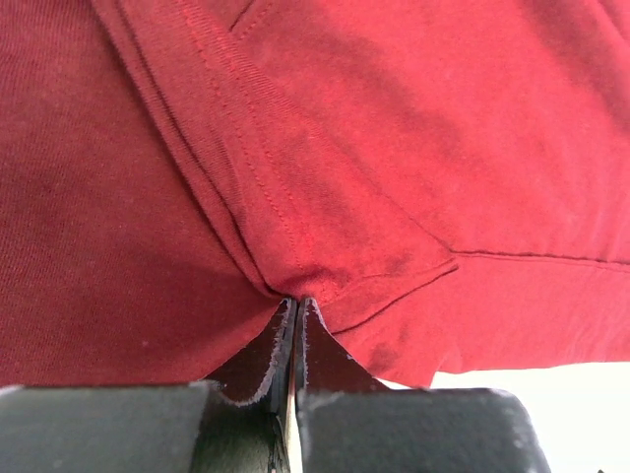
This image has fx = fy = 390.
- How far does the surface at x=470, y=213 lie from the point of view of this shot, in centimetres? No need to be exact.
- 20 centimetres
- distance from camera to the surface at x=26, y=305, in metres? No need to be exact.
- 0.11 metres
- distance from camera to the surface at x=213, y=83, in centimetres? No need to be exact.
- 11 centimetres
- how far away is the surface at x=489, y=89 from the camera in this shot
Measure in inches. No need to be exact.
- 7 inches
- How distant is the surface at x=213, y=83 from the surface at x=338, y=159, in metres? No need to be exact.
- 0.05 metres
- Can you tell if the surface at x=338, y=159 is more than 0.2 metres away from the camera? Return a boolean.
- false
